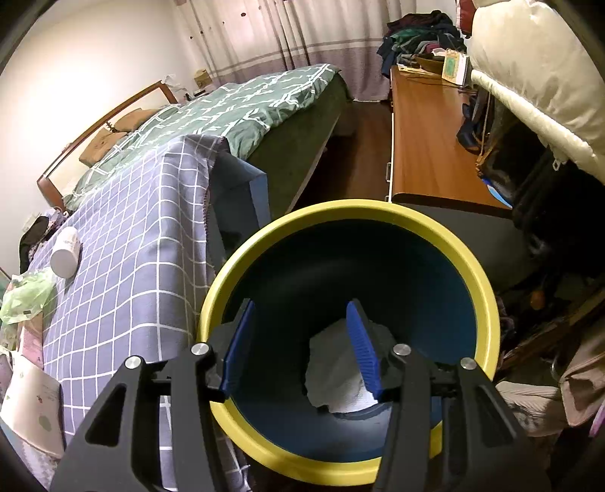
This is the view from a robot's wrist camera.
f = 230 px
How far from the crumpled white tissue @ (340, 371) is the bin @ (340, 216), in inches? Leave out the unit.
9.6

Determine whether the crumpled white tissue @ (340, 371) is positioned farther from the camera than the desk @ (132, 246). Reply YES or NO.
YES

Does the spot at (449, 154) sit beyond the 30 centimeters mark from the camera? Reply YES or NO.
YES

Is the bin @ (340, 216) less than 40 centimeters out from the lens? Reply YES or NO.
YES

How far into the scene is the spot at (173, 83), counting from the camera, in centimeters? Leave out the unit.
210.8

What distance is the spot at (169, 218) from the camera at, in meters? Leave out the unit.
0.196

